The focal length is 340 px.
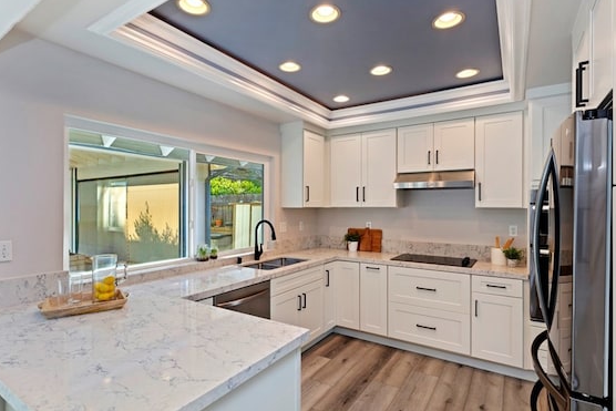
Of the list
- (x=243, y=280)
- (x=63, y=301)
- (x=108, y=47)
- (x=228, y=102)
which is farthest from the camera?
(x=228, y=102)

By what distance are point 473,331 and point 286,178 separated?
234cm

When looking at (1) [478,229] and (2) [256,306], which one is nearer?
(2) [256,306]

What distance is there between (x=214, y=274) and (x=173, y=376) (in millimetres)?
1711

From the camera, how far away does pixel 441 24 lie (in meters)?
2.07

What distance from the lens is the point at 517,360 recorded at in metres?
2.80

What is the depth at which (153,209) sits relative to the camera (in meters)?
2.71

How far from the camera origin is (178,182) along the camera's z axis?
9.46 feet

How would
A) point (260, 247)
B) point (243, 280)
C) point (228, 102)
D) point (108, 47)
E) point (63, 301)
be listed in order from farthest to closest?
point (260, 247) > point (228, 102) > point (243, 280) > point (108, 47) > point (63, 301)

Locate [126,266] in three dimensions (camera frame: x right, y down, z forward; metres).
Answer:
(-1.23, 0.41, 2.22)

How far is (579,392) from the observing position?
46.4 inches

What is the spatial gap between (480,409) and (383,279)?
1.28 m

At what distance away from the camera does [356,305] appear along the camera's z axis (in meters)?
3.54

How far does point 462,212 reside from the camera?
3.64 meters

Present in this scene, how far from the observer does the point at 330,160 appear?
412 centimetres

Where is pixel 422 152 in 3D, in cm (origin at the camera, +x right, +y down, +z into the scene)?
(119, -55, 355)

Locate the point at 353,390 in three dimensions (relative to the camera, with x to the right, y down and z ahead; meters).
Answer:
(0.35, 1.42, 2.59)

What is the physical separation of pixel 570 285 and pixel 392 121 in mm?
2747

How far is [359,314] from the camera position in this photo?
352 centimetres

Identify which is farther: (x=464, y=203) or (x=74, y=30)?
(x=464, y=203)

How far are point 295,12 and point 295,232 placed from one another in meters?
2.58

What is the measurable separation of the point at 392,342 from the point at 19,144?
340cm

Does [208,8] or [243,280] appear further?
[243,280]
